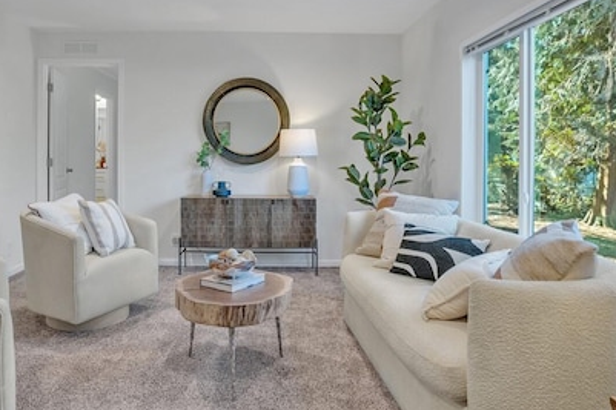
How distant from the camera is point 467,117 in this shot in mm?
3459

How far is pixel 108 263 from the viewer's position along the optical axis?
283 cm

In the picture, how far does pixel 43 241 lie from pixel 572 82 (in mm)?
3223

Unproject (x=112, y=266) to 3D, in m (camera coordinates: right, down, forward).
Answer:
(-1.29, 0.39, 2.85)

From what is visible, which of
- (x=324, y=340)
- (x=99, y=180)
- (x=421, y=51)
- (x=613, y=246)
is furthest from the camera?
(x=99, y=180)

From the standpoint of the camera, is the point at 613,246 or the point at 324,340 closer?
the point at 613,246

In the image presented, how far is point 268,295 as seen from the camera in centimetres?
232

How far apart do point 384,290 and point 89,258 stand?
1.92 meters

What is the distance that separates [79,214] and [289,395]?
6.46 ft

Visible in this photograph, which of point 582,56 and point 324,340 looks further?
point 324,340

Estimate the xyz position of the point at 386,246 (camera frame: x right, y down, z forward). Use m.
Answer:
(0.47, 0.24, 2.82)

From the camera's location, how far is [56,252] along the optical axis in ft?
8.66

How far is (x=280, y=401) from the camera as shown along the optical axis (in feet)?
7.03

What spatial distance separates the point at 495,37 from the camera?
299 cm

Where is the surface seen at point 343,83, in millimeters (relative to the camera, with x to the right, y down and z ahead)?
(362, -1304, 4611)

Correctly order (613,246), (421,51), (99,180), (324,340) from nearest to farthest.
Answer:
(613,246) → (324,340) → (421,51) → (99,180)

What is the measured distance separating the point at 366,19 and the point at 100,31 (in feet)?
8.99

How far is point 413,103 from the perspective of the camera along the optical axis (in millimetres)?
4371

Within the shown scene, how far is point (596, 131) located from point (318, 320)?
202cm

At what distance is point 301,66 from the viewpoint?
4.55 meters

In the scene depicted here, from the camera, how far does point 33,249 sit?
273 centimetres

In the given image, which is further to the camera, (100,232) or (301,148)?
(301,148)

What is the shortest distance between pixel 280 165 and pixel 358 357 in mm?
2452
